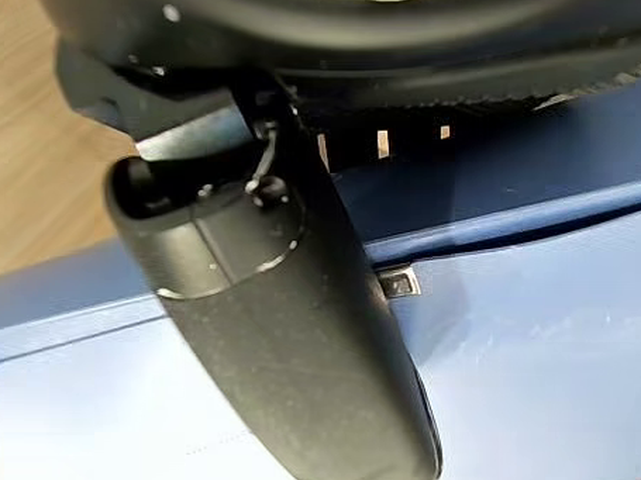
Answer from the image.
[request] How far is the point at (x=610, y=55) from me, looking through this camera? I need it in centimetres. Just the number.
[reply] 5.0
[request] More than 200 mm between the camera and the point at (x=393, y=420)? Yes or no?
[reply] no
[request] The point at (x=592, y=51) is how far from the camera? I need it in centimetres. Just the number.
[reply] 4.9
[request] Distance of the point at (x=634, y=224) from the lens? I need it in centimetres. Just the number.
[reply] 8.7
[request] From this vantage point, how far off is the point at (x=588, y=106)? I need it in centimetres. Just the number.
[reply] 9.0
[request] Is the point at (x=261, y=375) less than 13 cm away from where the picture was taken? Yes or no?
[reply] yes
